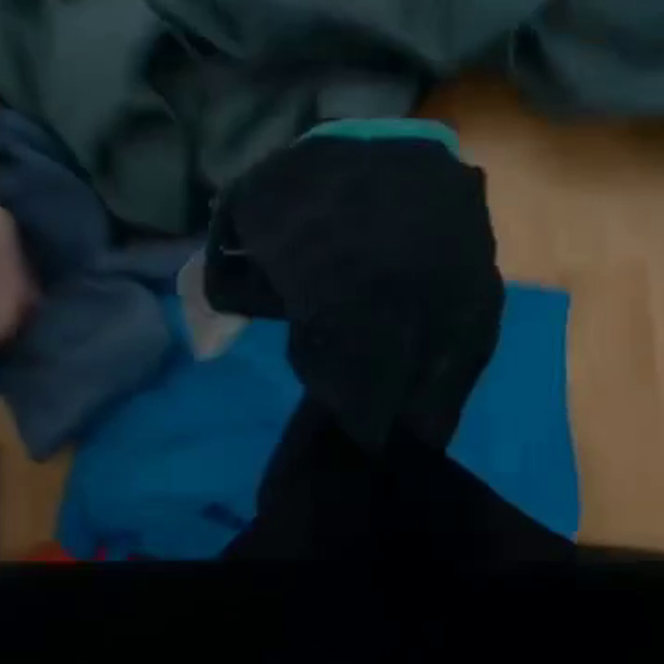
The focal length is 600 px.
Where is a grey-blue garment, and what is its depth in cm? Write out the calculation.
Pixel: (87, 349)
Endpoints: (37, 458), (92, 191)
Apparent size = sqrt((92 - 37)**2 + (458 - 191)**2) = 273 px
True size ~ 12.5 cm
Distance = focal length * true size / apparent size = 600 * 12.5 / 273 = 27.5 cm
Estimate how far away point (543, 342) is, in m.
0.276
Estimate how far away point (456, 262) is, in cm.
11.0
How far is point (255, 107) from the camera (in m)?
0.245
